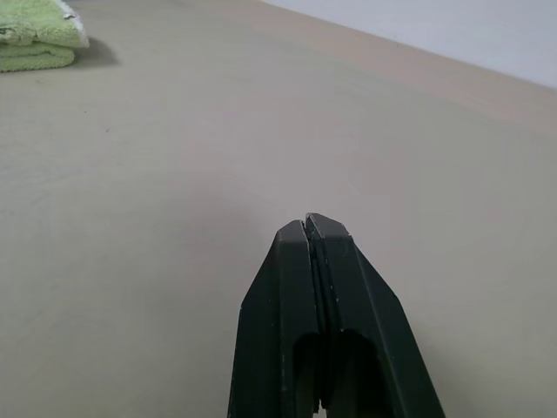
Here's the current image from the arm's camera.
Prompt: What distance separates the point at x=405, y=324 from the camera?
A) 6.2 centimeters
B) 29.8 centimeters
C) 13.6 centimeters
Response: A)

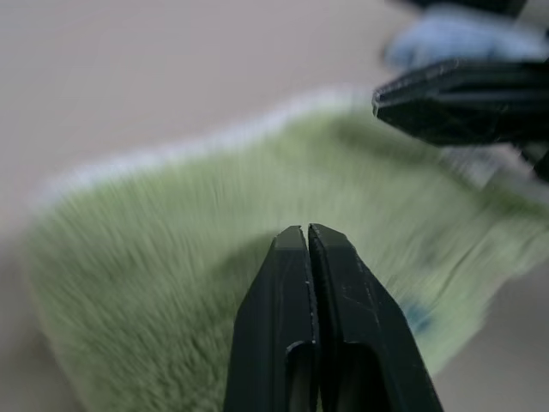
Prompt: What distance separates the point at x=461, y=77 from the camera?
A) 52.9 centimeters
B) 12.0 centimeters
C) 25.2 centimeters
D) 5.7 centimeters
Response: B)

